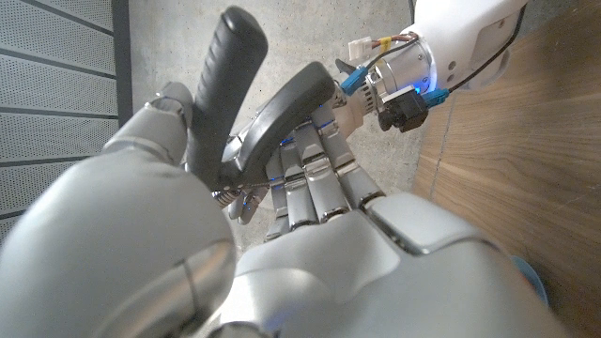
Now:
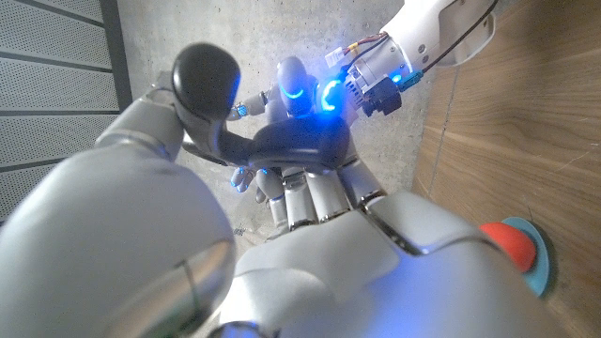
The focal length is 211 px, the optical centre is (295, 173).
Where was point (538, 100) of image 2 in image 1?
[533, 139]
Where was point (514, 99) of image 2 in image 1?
[508, 137]
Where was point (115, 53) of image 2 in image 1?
[121, 61]
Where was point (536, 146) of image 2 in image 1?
[532, 185]
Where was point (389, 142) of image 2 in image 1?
[385, 168]
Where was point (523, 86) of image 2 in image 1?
[517, 125]
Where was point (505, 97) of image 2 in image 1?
[500, 133]
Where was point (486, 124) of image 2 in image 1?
[482, 158]
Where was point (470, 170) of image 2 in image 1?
[466, 203]
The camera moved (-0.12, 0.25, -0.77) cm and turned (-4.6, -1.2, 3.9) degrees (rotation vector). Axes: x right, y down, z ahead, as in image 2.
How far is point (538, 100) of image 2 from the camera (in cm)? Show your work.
In image 1: (533, 139)
Lens distortion: small
Corrected for the turn = (533, 139) rotated by (4.6, 1.2, -3.9) degrees = (545, 103)
Disparity in x = 545 - 538 = 7 px, too small to triangulate
Depth by eye ≈ 26.8 cm
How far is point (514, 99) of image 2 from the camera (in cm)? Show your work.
In image 1: (508, 137)
Lens distortion: small
Corrected for the turn = (508, 137) rotated by (4.6, 1.2, -3.9) degrees = (518, 103)
Disparity in x = 518 - 514 = 4 px, too small to triangulate
Depth by eye ≈ 31.3 cm
